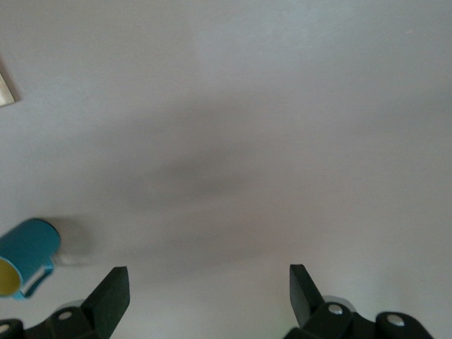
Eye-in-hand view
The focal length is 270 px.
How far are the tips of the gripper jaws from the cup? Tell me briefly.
The straight-line distance between the gripper tips and the cup is 0.397 metres.
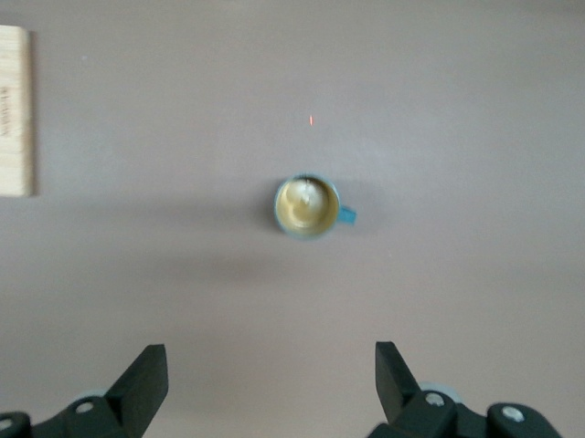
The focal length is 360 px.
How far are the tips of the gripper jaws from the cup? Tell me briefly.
The straight-line distance between the gripper tips and the cup is 0.375 metres.
